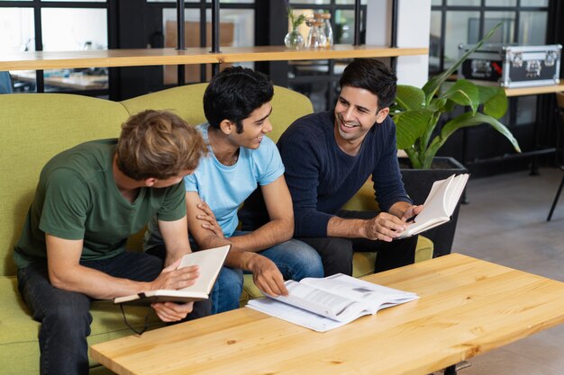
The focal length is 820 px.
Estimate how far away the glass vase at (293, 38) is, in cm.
375.4
